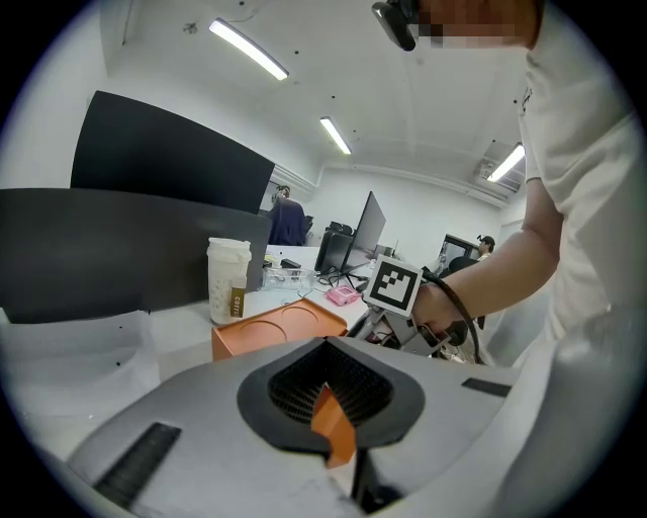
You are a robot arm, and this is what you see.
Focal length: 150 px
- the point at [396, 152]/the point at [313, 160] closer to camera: The point at [396, 152]
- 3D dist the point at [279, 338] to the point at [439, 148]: 4.4 m
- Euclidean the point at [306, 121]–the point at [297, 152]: 0.9 m
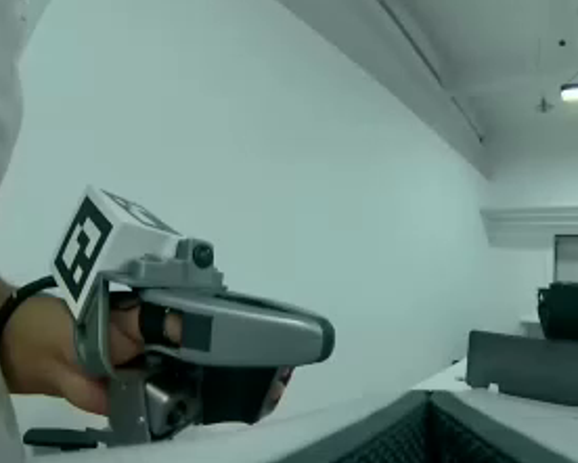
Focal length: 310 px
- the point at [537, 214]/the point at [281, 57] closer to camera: The point at [281, 57]
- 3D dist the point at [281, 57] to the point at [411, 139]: 1.3 m
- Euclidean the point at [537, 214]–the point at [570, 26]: 2.2 m
